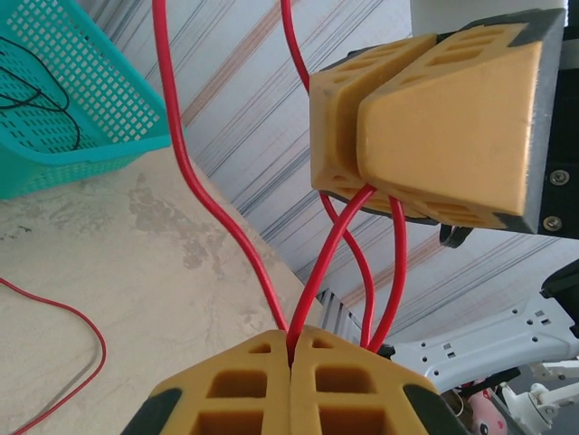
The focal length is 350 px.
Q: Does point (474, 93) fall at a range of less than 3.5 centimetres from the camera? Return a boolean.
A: False
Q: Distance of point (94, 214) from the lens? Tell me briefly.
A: I'd say 43.1 centimetres.
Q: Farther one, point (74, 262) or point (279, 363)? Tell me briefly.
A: Point (74, 262).
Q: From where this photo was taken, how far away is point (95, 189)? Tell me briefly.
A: I'd say 45.7 centimetres.
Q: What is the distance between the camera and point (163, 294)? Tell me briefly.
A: I'd estimate 43.4 centimetres.
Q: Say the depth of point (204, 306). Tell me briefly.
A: It's 47.2 centimetres away.
